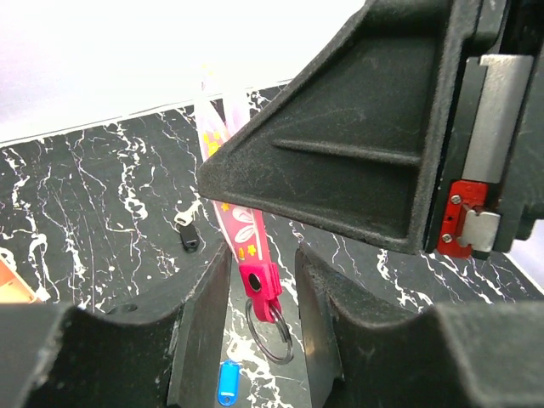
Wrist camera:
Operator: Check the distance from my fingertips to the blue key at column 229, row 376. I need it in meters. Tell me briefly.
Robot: 0.298 meters, roughly.
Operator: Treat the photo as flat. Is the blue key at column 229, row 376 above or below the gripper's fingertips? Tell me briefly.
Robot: In the photo, the blue key at column 229, row 376 is below the gripper's fingertips.
